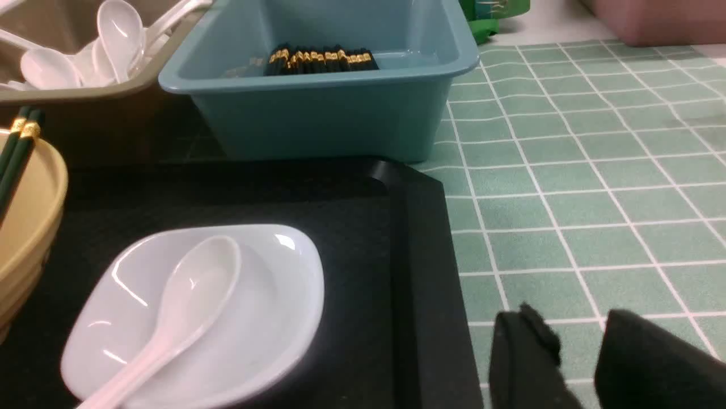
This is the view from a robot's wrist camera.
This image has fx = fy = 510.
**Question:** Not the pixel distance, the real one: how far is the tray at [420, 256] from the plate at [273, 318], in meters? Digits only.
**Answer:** 0.087

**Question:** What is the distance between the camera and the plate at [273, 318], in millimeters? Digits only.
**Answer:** 273

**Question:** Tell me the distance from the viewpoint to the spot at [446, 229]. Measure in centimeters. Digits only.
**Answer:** 30.9

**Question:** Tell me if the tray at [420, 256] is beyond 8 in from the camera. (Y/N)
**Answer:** Y

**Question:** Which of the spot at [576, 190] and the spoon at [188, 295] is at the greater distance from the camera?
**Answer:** spot at [576, 190]

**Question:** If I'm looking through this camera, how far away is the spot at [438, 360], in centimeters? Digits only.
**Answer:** 24.0

